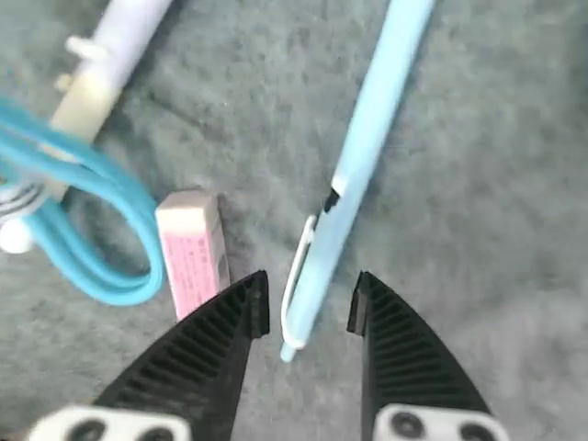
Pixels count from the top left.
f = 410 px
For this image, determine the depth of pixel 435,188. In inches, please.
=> 5.3 inches
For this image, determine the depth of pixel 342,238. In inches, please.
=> 5.4 inches
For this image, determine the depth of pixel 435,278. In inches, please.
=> 5.8 inches
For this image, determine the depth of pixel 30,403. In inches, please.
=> 7.5 inches
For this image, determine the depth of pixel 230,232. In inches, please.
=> 5.7 inches
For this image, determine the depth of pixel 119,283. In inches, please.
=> 5.9 inches
